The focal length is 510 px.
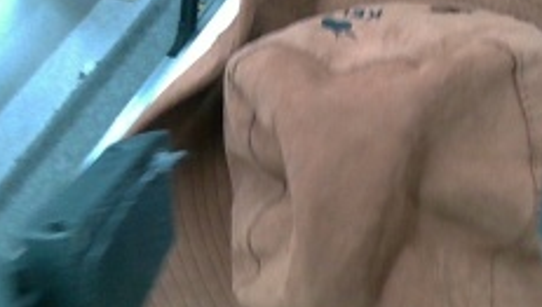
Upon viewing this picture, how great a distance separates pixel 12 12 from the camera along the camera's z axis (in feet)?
6.06

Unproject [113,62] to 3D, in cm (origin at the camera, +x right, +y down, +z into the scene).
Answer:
(-46.9, -27.6, 154.8)

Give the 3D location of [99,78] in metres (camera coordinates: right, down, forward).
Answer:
(-0.503, -0.223, 1.526)

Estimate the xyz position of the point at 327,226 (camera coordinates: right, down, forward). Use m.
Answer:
(0.017, 0.022, 0.153)

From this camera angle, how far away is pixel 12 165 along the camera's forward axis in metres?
1.45

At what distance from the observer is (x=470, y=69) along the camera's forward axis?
0.504ft

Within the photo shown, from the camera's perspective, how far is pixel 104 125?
1.43m

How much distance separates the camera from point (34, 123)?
1.51 meters

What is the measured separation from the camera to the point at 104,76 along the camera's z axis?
152.8 centimetres

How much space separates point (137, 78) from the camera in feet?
4.86

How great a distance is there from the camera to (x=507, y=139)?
0.15 m

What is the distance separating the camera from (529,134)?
154 millimetres
